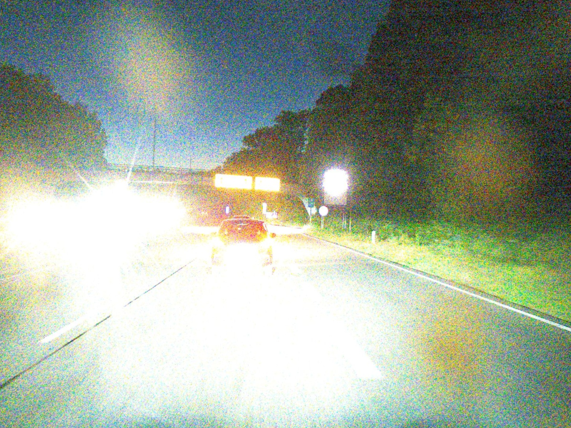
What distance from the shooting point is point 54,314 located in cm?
1013

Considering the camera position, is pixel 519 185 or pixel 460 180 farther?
pixel 460 180

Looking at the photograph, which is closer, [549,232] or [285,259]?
[549,232]

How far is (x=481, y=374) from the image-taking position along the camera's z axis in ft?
21.6

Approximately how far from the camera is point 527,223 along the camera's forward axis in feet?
60.9

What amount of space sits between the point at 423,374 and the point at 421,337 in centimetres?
216

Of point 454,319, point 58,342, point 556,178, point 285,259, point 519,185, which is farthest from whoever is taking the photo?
point 285,259

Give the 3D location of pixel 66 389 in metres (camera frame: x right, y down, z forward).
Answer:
(-2.00, 1.52, 5.80)

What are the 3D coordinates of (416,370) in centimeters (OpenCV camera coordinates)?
(138, 157, 667)

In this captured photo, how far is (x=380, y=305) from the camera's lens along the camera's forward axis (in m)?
11.7

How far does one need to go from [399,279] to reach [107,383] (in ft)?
38.0

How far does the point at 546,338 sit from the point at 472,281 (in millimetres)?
7844

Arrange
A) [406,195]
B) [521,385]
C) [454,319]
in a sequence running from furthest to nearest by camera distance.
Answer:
[406,195] > [454,319] > [521,385]

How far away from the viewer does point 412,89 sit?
3273cm

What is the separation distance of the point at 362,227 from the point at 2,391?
152 feet

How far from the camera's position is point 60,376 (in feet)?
20.5

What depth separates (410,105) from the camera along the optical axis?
112 feet

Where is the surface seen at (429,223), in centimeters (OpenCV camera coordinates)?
(691, 43, 3047)

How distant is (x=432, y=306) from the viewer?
11.7 meters

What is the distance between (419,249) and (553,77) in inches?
300

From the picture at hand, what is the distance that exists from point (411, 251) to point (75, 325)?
54.5ft

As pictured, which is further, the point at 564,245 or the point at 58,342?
the point at 564,245

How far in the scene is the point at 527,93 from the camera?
18.5 m
